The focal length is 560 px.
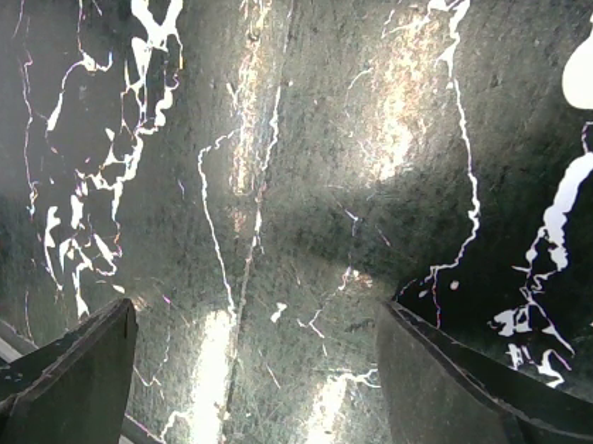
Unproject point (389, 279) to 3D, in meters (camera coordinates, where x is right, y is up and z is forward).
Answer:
(0.025, -0.015, 0.150)

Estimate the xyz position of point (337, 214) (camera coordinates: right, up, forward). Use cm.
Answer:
(1.1, 0.2, 15.3)

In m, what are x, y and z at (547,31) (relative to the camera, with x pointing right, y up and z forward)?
(0.050, 0.038, 0.115)

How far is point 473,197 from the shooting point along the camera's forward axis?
13.2cm

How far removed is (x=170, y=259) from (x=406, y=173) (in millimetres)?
95

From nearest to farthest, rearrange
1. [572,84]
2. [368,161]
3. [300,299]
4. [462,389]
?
[462,389], [572,84], [368,161], [300,299]

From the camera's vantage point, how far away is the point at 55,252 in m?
0.235

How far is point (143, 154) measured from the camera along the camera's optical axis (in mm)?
189

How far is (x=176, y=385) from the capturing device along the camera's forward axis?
213mm

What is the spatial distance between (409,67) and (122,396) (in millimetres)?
104

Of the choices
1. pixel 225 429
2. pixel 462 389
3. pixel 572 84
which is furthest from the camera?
pixel 225 429

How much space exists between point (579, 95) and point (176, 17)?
0.365 feet

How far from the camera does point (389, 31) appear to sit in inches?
5.21

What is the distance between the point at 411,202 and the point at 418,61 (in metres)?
0.034

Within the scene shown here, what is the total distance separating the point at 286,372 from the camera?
179 mm

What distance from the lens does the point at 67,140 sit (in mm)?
210

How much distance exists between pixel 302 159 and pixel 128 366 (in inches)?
2.82

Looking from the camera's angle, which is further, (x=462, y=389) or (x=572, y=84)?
(x=572, y=84)

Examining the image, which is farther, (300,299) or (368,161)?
(300,299)

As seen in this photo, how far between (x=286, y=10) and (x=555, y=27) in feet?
0.211

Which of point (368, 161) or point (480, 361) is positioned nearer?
point (480, 361)

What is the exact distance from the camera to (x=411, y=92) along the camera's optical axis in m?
0.133

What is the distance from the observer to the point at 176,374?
0.211m
